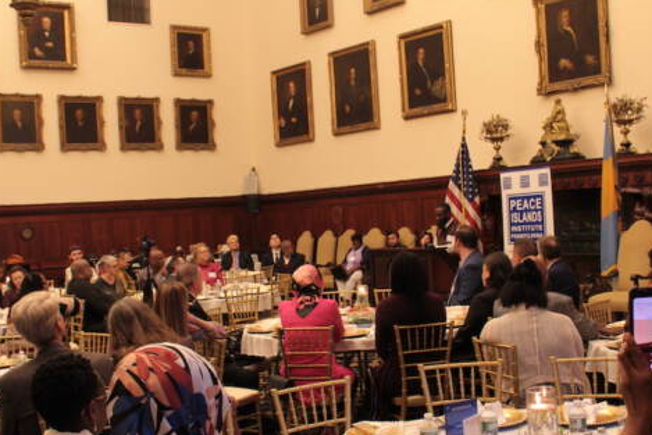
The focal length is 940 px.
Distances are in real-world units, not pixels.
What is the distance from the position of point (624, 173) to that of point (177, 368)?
1100cm

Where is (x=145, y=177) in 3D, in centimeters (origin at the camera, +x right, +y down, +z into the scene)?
(-363, -81, 1895)

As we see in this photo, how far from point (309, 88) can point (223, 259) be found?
13.6 ft

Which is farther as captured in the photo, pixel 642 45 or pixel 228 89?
pixel 228 89

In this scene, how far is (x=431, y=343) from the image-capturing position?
278 inches

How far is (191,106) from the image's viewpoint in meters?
19.5

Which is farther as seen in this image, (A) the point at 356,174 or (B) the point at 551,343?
(A) the point at 356,174

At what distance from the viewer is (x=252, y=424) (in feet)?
27.1

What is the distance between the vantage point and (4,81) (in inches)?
684

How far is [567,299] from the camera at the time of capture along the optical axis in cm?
668

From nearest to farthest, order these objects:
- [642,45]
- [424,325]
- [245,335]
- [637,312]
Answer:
[637,312]
[424,325]
[245,335]
[642,45]

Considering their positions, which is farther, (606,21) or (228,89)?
(228,89)

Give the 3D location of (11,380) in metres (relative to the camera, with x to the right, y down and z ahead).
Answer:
(-1.55, 0.80, 4.61)

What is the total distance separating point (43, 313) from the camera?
16.0 ft

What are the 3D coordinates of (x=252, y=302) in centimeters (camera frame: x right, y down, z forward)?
(-84, 96, 1065)

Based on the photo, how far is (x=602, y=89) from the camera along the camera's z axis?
1327cm

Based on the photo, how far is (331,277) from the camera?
17.3 meters

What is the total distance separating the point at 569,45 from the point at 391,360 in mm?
8210

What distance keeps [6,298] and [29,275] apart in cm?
182

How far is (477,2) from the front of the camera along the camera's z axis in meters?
15.1

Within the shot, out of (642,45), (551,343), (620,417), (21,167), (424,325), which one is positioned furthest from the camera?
(21,167)

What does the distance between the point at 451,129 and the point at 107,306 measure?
7.87 metres

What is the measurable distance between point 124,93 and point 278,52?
10.7ft
